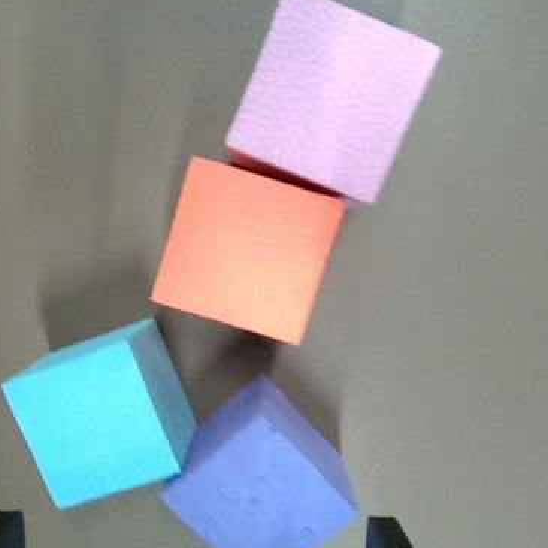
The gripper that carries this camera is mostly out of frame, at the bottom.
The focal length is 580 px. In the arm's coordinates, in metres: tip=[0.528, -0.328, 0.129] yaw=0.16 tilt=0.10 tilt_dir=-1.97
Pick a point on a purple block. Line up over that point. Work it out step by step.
Purple block: at (339, 78)
Going straight down, the gripper lands at: (219, 438)
Offset right in the image ≈ 0.047 m
Offset up in the image ≈ 0.142 m
Image right, in the arm's axes = (cos(yaw), sin(yaw)) = (cos(0.16), sin(0.16)) = (0.987, 0.159)
Image up, in the arm's axes = (-sin(yaw), cos(yaw)) = (-0.159, 0.987)
Move = offset right × image right + offset up × image up = 0.047 × (0.987, 0.159) + 0.142 × (-0.159, 0.987) = (0.024, 0.148) m
Goal = tip + move = (0.528, -0.328) + (0.024, 0.148) = (0.552, -0.180) m
Length of the move = √(0.024² + 0.148²) = 0.150 m
Lined up before moving (within 0.02 m)? 0.150 ≥ 0.02, so no
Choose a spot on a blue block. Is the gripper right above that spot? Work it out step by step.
Blue block: at (100, 406)
Going straight down, the gripper lands at: (219, 438)
Offset right in the image ≈ -0.050 m
Offset up in the image ≈ 0.016 m
Image right, in the arm's axes = (cos(yaw), sin(yaw)) = (cos(0.16), sin(0.16)) = (0.987, 0.159)
Image up, in the arm's axes = (-sin(yaw), cos(yaw)) = (-0.159, 0.987)
Move = offset right × image right + offset up × image up = -0.050 × (0.987, 0.159) + 0.016 × (-0.159, 0.987) = (-0.052, 0.008) m
Goal = tip + move = (0.528, -0.328) + (-0.052, 0.008) = (0.476, -0.320) m
Length of the move = √((-0.052)² + 0.008²) = 0.053 m
Lined up (within 0.02 m)? 0.053 ≥ 0.02, so no
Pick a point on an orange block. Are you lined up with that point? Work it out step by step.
Orange block: at (250, 245)
Going straight down, the gripper lands at: (219, 438)
Offset right in the image ≈ 0.014 m
Offset up in the image ≈ 0.082 m
Image right, in the arm's axes = (cos(yaw), sin(yaw)) = (cos(0.16), sin(0.16)) = (0.987, 0.159)
Image up, in the arm's axes = (-sin(yaw), cos(yaw)) = (-0.159, 0.987)
Move = offset right × image right + offset up × image up = 0.014 × (0.987, 0.159) + 0.082 × (-0.159, 0.987) = (0.001, 0.083) m
Goal = tip + move = (0.528, -0.328) + (0.001, 0.083) = (0.529, -0.245) m
Length of the move = √(0.001² + 0.083²) = 0.083 m
Lined up (within 0.02 m)? 0.083 ≥ 0.02, so no
